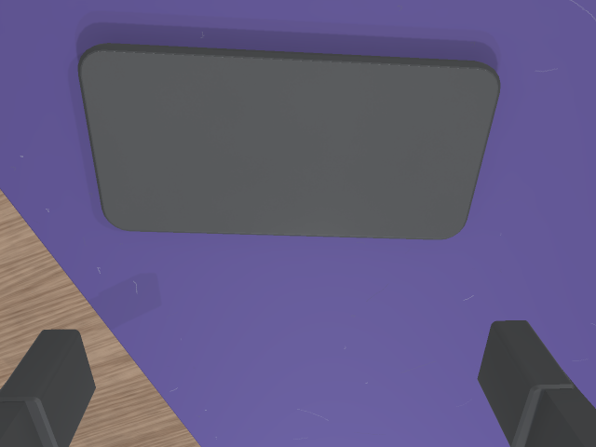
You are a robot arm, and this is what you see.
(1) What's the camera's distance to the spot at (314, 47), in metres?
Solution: 0.171 metres.
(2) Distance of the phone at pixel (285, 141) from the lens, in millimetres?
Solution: 179 millimetres.
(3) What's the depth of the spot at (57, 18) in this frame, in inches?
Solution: 6.4 inches.
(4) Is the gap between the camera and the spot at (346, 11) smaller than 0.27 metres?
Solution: Yes.
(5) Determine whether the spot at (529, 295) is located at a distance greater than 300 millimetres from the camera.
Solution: No.
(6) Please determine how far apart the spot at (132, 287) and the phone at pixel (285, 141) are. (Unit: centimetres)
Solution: 10.7 centimetres.
